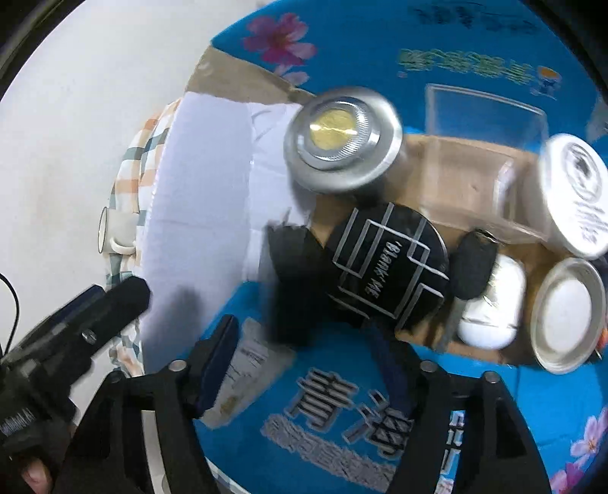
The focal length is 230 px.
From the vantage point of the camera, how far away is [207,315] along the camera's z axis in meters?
0.138

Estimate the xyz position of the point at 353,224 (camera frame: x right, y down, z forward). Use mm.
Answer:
(27, -18, 121)

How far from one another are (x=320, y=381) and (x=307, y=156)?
0.118m

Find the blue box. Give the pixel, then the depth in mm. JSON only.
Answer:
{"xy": [334, 410], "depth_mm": 96}

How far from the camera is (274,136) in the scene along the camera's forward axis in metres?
0.141

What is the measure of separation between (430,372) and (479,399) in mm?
23

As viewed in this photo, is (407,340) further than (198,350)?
Yes

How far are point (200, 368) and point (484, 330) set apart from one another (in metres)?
0.137

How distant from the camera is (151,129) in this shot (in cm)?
36.2

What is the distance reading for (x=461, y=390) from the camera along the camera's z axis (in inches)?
2.33

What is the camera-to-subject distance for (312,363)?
121mm

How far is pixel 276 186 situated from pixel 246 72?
8.3 cm

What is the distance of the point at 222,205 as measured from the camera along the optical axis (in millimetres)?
133

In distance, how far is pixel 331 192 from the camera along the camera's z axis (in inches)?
4.36

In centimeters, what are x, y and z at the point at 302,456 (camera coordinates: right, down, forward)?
(0.0, 8.8, 7.7)

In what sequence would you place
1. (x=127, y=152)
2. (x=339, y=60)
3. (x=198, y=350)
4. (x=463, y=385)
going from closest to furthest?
(x=463, y=385), (x=198, y=350), (x=339, y=60), (x=127, y=152)

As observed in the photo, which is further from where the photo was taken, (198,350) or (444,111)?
(444,111)

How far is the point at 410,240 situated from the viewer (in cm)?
10.7
